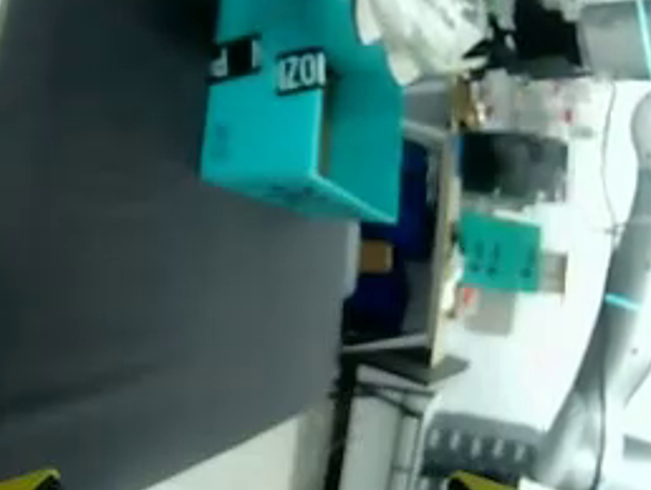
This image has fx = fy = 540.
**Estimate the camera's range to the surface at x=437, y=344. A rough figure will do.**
Approximately 275 cm.

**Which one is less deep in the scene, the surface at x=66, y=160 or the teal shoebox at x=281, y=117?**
Pretty sure it's the surface at x=66, y=160.

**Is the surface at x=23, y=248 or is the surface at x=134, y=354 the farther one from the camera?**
The surface at x=134, y=354 is further away.

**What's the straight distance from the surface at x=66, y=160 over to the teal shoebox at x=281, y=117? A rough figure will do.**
The distance is about 26 cm.

